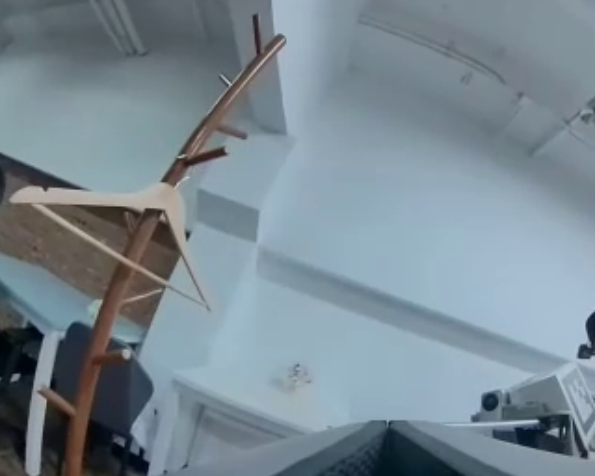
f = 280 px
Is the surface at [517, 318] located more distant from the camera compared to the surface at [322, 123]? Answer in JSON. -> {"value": false}
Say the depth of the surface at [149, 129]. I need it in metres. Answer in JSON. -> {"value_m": 2.15}
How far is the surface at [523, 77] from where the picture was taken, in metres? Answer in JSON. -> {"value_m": 1.41}
